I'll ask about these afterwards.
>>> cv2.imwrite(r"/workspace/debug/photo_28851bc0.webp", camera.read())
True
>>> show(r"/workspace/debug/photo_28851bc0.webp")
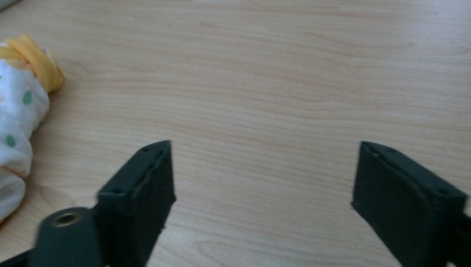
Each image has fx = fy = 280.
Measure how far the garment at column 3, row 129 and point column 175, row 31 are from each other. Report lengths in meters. 0.187 m or so.
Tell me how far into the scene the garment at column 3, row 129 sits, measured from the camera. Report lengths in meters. It's roughly 0.172 m from the lens.
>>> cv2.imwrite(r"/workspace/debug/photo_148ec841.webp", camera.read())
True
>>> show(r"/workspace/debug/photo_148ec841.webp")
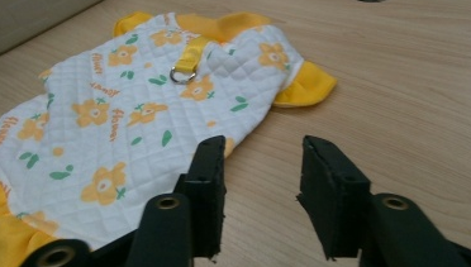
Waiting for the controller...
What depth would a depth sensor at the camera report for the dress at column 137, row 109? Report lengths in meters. I'd estimate 0.209 m.
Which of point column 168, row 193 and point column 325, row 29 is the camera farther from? Point column 325, row 29 lies farther out.
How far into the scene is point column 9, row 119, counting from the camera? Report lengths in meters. Looks like 0.206 m.
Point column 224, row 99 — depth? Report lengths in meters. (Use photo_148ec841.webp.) It's roughly 0.201 m from the lens.
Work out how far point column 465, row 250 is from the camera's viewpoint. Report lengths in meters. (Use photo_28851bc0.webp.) Its depth is about 0.062 m.
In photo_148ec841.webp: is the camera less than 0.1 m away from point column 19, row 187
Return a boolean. false
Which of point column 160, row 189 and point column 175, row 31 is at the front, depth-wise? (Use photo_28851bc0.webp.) Point column 160, row 189, it seems.
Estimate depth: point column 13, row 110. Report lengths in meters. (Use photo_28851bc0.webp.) 0.184 m.
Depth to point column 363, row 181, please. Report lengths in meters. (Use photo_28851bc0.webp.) It's roughly 0.090 m from the lens.
